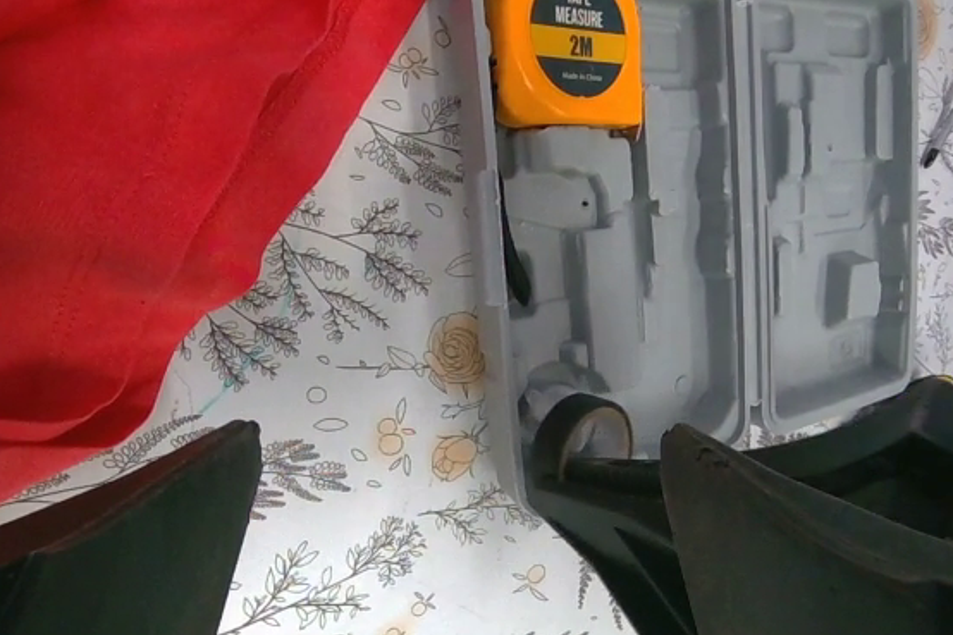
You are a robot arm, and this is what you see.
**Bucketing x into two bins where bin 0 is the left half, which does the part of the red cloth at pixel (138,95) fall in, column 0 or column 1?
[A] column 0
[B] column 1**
A

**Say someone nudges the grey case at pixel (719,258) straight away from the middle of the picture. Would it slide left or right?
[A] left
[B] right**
B

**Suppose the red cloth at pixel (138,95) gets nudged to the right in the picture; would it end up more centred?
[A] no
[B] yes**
B

